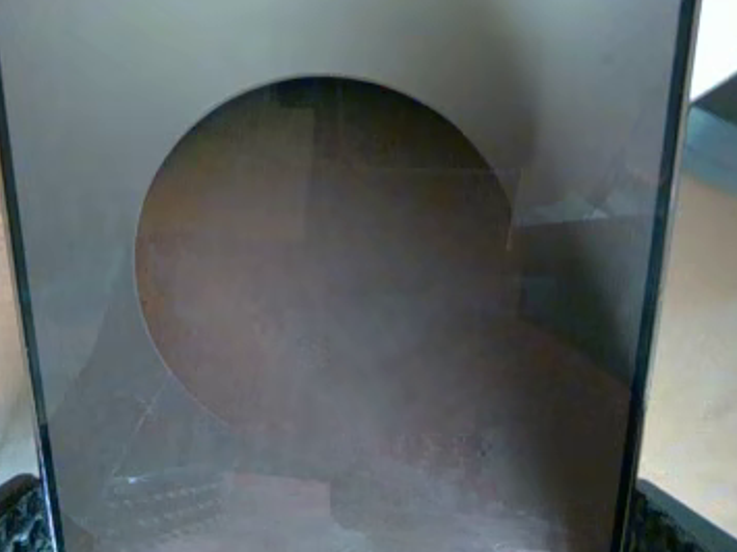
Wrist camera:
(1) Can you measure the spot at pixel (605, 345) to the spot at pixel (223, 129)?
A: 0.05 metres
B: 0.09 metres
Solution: A
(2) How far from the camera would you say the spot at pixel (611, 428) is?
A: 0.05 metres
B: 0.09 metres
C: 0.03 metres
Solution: B
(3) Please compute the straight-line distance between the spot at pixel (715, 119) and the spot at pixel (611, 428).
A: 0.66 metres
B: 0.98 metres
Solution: B
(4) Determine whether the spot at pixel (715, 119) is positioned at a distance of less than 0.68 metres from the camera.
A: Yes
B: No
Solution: B
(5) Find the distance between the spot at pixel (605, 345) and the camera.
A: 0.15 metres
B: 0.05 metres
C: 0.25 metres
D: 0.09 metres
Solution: D
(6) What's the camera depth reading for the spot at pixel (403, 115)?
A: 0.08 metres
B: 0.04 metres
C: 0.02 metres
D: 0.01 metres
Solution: A
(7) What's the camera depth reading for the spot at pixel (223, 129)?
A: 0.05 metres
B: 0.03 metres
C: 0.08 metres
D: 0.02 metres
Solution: C
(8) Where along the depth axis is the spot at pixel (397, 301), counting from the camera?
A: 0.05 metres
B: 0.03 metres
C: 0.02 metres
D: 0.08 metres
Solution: D
